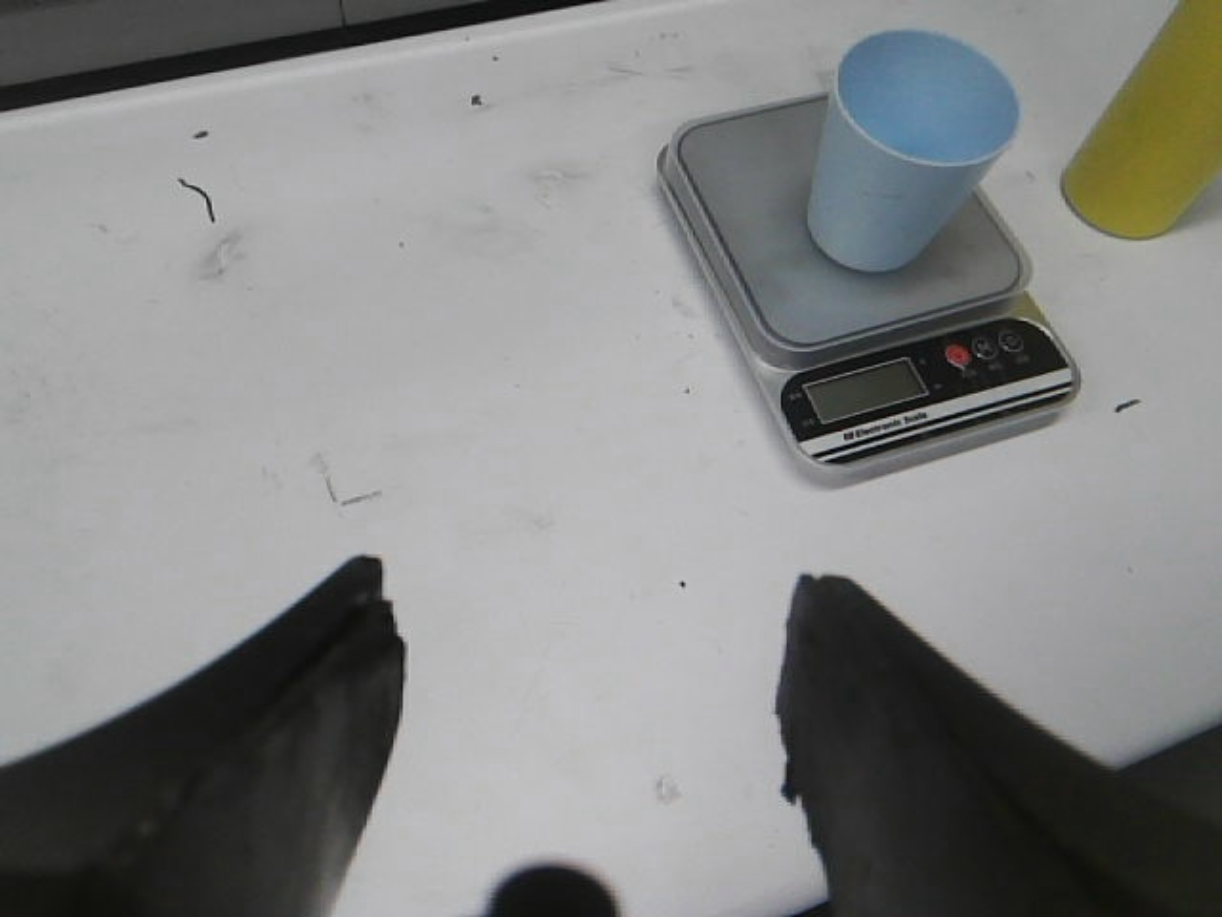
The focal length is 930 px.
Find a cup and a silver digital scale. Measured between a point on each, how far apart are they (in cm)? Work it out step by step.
Cup: at (923, 113), depth ≈ 41.7 cm
Silver digital scale: at (930, 358), depth ≈ 43.5 cm
Offset across the image ≈ 10.7 cm
Depth offset = 43.5 − 41.7 = 1.8 cm
Total distance = √(offset across the image² + depth offset²) = √(10.7² + 1.8²) = 10.9 cm
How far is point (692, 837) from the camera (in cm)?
34.5
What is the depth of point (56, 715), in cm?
35.1
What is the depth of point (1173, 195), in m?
0.484
